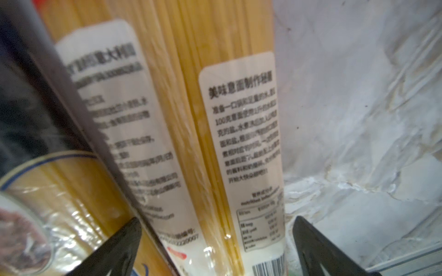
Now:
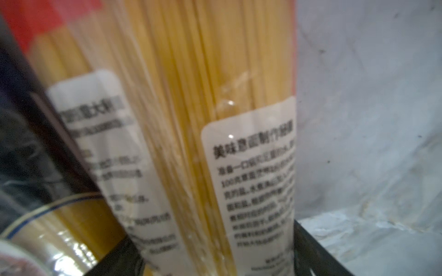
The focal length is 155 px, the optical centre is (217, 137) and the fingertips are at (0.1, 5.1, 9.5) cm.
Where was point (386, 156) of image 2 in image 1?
[343, 123]
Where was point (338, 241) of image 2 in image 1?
[309, 203]
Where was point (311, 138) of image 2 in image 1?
[283, 106]
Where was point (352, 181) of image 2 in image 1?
[317, 145]
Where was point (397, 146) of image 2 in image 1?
[350, 114]
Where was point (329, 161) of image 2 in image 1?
[298, 127]
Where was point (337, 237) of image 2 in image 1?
[307, 199]
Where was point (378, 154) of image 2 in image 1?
[336, 121]
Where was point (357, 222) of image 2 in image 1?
[323, 184]
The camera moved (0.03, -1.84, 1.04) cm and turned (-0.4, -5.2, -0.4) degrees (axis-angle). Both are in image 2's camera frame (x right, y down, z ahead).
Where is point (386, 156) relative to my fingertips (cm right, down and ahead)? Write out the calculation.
Match in image 1: (343, 123)
Lens distortion: small
Corrected for the turn = (343, 123) rotated by (0.4, 5.2, 0.4) degrees = (369, 122)
Parallax in y = 122 − 156 = -34 px
Pixels from centre = 122 − 137 = -15 px
Depth = (focal length × move down − pixels from centre × move ahead) / parallax = (155 × (-1.84) − (-15) × 1.04) / (-34) = (-285.2 − (-15.6)) / (-34) = -269.6 / (-34) = 7.9 cm
Right of the camera = (x − centre x) × depth / focal length = (386 − 217) × 7.9 / 155 = 8.6 cm
Down from the camera = (y − centre y) × depth / focal length = (156 − 137) × 7.9 / 155 = 1.0 cm
Offset = (right, down, depth) − fingertips = (8.6, 1.0, 7.9) − (0.1, 5.1, 9.5) = (8.5, -4.1, -1.6) cm
Would closing now pinch that exact spot? no
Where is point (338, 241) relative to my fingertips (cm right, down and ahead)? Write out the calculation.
Match in image 1: (309, 203)
Lens distortion: small
Corrected for the turn = (309, 203) rotated by (0.4, 5.2, 0.4) degrees = (328, 206)
Parallax in y = 206 − 241 = -35 px
Pixels from centre = 206 − 137 = 69 px
Depth = (focal length × move down − pixels from centre × move ahead) / parallax = (155 × (-1.84) − 69 × 1.04) / (-35) = (-285.2 − 71.76) / (-35) = -356.96 / (-35) = 10.2 cm
Right of the camera ≈ 8.0 cm
Down from the camera ≈ 6.4 cm
Offset = (right, down, depth) − fingertips = (8.0, 6.4, 10.2) − (0.1, 5.1, 9.5) = (7.9, 1.3, 0.7) cm
Would closing now pinch that exact spot? no
